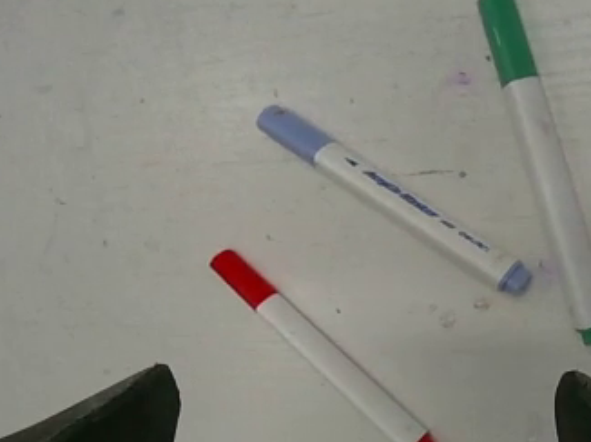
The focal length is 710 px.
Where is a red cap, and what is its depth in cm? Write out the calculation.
Position in the image: (225, 263)
Edges: (219, 254), (265, 300)
Size in the image = √((265 − 219)² + (300 − 254)²) = 65 px
Physical size ≈ 2.9 cm
Distance from the camera = focal length × physical size ÷ size in the image = 710 × 2.9 ÷ 65 = 31.7 cm
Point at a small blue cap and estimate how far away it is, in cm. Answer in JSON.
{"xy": [281, 125], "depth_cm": 27.8}
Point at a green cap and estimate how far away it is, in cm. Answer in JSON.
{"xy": [495, 4], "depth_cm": 23.3}
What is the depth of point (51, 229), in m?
0.354
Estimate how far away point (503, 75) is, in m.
0.236
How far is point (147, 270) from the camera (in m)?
0.332
